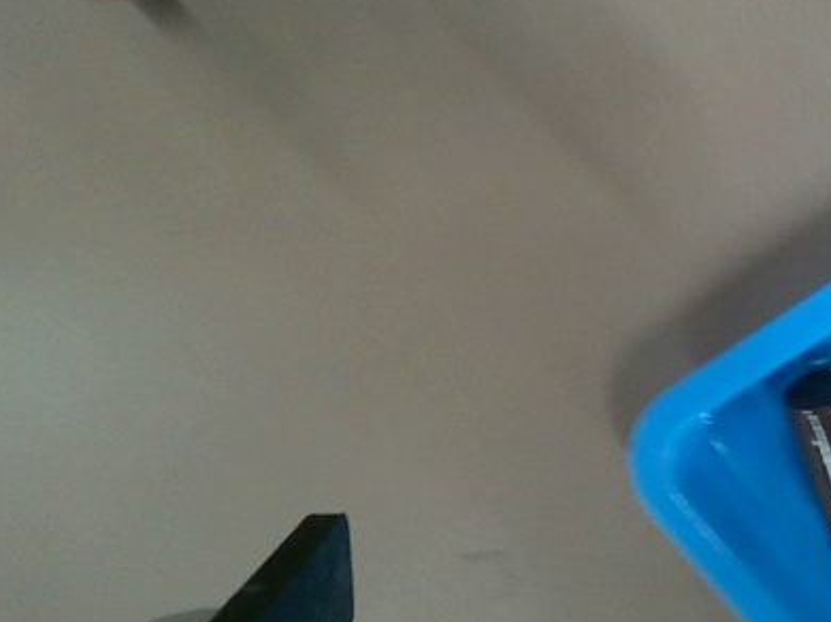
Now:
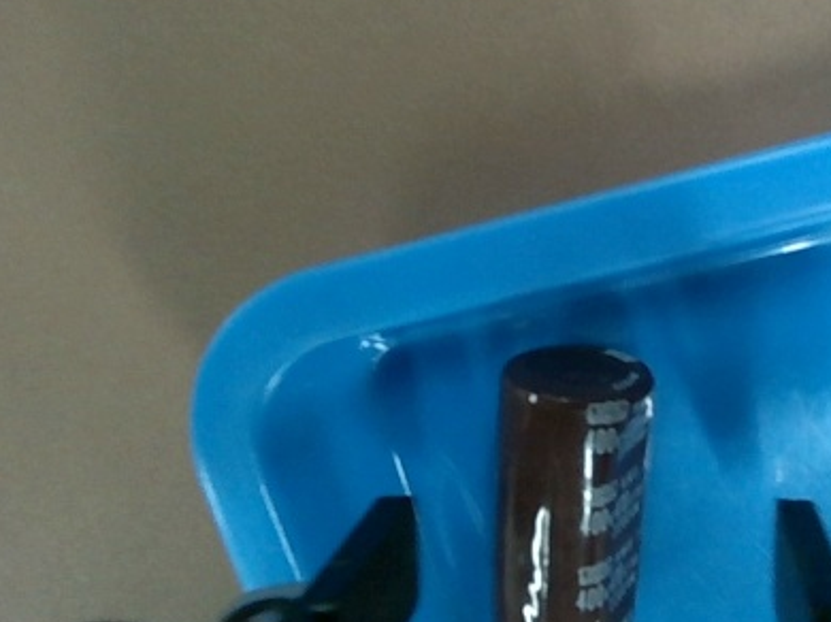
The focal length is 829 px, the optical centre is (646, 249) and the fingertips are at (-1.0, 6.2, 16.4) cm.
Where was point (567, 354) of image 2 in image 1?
[813, 378]
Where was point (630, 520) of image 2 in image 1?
out of view
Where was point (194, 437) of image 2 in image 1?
[637, 493]
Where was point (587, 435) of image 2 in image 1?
out of view
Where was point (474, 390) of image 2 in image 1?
[768, 418]
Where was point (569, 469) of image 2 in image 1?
out of view
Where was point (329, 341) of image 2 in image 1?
[685, 425]
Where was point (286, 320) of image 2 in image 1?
[661, 421]
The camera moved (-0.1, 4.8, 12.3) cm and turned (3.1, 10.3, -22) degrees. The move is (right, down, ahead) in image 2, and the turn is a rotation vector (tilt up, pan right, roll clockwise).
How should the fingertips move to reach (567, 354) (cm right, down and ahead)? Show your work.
Same point in image 1: (813, 378)
Lens distortion: small
Corrected for the turn = (813, 378) rotated by (-3.1, -10.3, 22) degrees = (598, 446)
Disparity in y = 446 - 354 = 92 px
Pixels from centre = 446 - 249 = 197 px
Depth = (focal length · move down - pixels from centre · move ahead) / disparity = (829 · 4.8 - 197 · 12.3) / 92 = (3979.2 - 2423.1) / 92 = 1556.1 / 92 = 16.9 cm
Right of the camera = (x - centre x) · depth / focal length = (567 - 646) · 16.9 / 829 = -1.6 cm
Down from the camera = (y - centre y) · depth / focal length = (354 - 249) · 16.9 / 829 = 2.1 cm
Offset = (right, down, depth) - fingertips = (-1.6, 2.1, 16.9) - (-1.0, 6.2, 16.4) = (-0.6, -4.1, 0.5) cm
Between the fingers? no
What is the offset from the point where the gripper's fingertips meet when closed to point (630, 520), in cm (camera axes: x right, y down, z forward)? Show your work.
Same point in image 1: out of view, so can't triangulate
Estimated depth ≈ 16.1 cm
Right of the camera = (x - centre x) · depth / focal length = (630 - 646) · 16.1 / 829 = -0.3 cm
Down from the camera = (y - centre y) · depth / focal length = (520 - 249) · 16.1 / 829 = 5.3 cm
Offset = (right, down, depth) - fingertips = (-0.3, 5.3, 16.1) - (-1.0, 6.2, 16.4) = (0.7, -0.9, -0.3) cm
Between the fingers? yes
